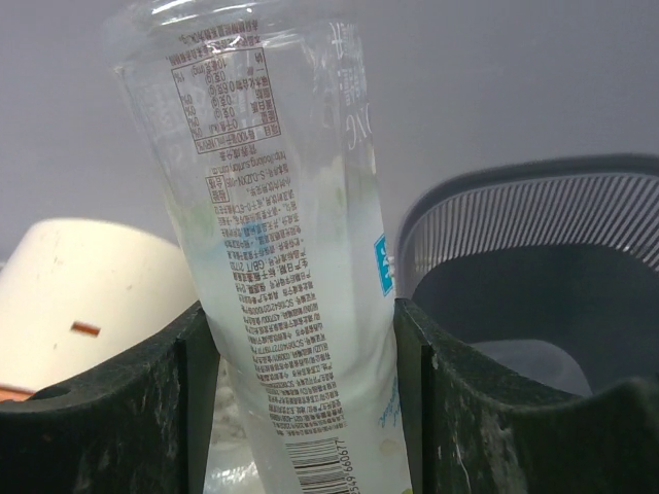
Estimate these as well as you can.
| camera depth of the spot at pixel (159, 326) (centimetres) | 40.2 |
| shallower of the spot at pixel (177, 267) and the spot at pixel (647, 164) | spot at pixel (647, 164) |
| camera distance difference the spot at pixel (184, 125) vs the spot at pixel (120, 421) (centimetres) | 2.2 |
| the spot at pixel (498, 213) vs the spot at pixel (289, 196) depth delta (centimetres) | 26.6 |
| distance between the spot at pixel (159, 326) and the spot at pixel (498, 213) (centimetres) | 31.1 |
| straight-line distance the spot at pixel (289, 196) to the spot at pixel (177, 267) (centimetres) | 36.8 |
